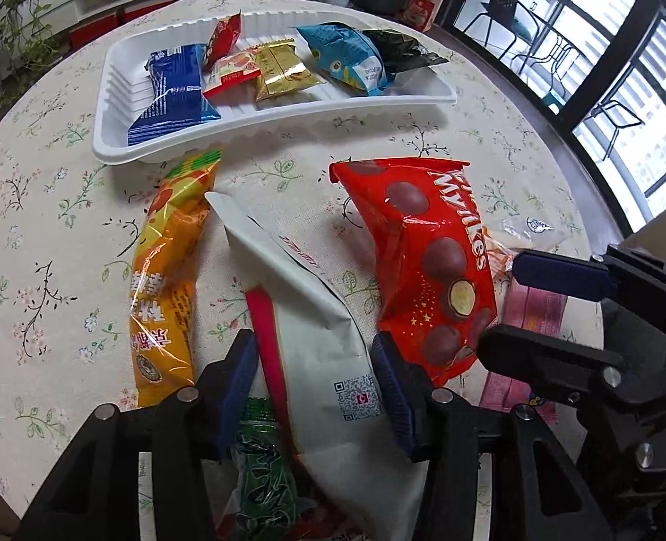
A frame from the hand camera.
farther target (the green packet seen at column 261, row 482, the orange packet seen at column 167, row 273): orange packet
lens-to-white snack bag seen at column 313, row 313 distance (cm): 10.3
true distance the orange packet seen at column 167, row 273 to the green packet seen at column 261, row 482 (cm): 8.5
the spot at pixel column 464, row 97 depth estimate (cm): 26.0
